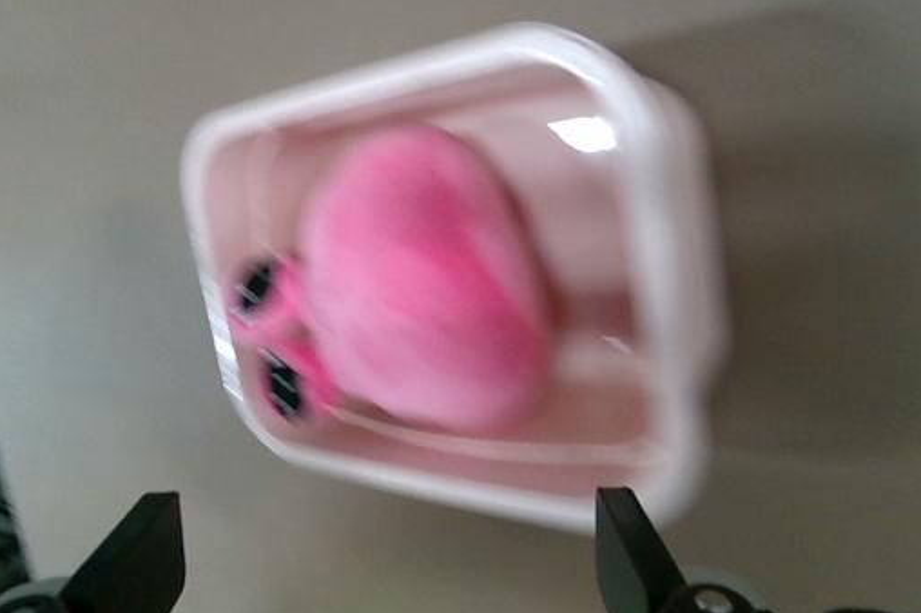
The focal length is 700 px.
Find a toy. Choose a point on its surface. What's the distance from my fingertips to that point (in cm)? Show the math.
Where the fingertips would meet: pixel (389, 501), depth ≈ 16.4 cm
Toy: pixel (408, 311), depth ≈ 41.2 cm
Ahead = object depth − fingertip depth = 41.2 − 16.4 = 24.8 cm
Right of the fingertips ≈ -0.5 cm
Down from the fingertips ≈ -2.2 cm
Total distance = √(ahead² + right² + down²) = √(24.8² + (-0.5)² + (-2.2)²) = 24.9 cm
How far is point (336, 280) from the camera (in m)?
0.438
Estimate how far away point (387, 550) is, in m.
0.645
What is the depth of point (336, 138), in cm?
53.7
